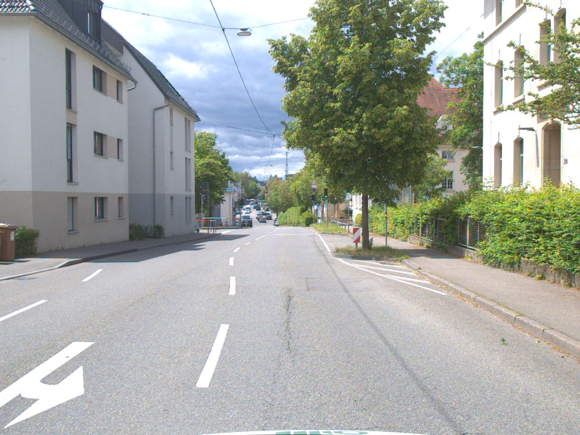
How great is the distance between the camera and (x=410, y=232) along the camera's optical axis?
28.4 m

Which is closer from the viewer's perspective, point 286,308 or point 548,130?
point 286,308

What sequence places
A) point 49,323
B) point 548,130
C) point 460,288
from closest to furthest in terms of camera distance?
point 49,323
point 460,288
point 548,130

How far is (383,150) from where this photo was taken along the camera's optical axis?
2087cm

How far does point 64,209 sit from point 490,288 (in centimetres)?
1745

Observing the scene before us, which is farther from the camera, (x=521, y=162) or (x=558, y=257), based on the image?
(x=521, y=162)

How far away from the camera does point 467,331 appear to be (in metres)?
7.89

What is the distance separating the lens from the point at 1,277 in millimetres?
13717

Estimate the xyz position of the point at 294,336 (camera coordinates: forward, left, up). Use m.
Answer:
(7.55, -0.05, -1.46)

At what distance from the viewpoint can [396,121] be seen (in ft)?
64.2

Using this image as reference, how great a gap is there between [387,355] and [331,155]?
14.5 m

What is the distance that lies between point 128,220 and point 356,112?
16.1 meters

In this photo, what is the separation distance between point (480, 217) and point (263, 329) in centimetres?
1085

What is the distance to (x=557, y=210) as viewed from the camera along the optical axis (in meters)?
11.8

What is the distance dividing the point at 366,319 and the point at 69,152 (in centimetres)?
1909

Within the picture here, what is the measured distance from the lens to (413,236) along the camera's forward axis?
89.7ft

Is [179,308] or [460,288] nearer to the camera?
[179,308]

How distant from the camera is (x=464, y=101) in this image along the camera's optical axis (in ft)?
178

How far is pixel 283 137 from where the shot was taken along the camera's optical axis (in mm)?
21824

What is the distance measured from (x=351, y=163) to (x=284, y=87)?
4213 millimetres

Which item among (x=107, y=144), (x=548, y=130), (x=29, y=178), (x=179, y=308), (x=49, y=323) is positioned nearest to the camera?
(x=49, y=323)

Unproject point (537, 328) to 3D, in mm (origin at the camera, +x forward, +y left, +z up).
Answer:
(7628, -3222, -1386)

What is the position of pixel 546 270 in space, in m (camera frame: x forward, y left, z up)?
(12.30, -5.39, -1.07)
